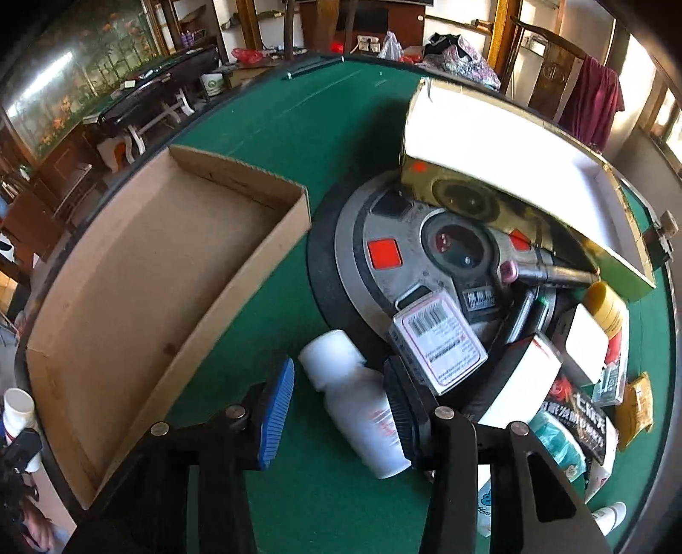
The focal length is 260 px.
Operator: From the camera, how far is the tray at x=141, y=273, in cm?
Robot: 17.9 cm
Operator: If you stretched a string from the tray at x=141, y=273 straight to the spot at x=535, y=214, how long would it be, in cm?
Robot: 31.6 cm
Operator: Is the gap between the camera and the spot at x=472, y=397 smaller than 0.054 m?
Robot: no
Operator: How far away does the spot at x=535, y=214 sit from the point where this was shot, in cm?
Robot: 14.3 cm
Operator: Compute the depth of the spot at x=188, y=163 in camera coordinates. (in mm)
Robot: 222 mm
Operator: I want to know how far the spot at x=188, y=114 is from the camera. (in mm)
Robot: 1347 mm
